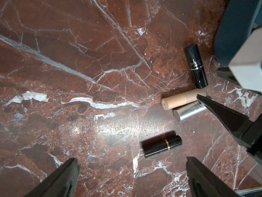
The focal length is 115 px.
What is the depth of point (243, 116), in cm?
11.9
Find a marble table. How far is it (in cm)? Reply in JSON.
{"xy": [56, 67], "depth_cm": 16.7}
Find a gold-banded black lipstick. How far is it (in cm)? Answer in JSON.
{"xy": [162, 146], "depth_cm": 22.0}
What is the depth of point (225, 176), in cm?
31.2
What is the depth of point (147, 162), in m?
0.241
